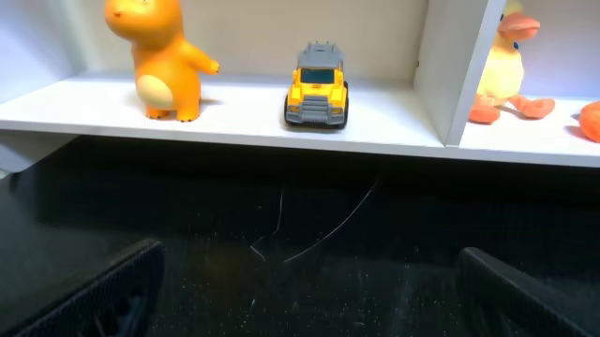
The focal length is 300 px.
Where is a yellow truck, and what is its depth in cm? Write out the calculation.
Location: (315, 106)
Endpoints: (293, 83), (347, 86)
Span in pixels = √((347 − 293)² + (86 − 83)²) = 54 px
Real span ≈ 5.3 cm
Depth = focal length × real span / span in pixels = 300 × 5.3 / 54 = 29.4 cm
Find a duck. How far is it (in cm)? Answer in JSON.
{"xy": [499, 88], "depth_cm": 31.8}
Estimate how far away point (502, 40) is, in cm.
31.0
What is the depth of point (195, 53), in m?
0.308
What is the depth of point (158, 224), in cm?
32.8
